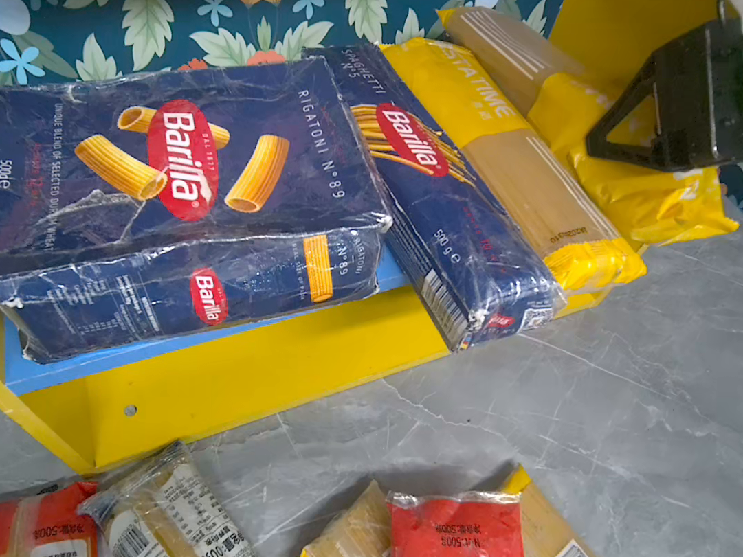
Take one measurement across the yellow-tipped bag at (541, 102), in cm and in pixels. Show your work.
Real span: about 27.6 cm
Edge pixels: (444, 27), (713, 236)
Span in pixels = sqrt((713 - 444)^2 + (236 - 27)^2) = 341 px
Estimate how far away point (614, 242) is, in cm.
28.7
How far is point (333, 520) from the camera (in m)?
0.333
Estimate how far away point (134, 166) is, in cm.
24.1
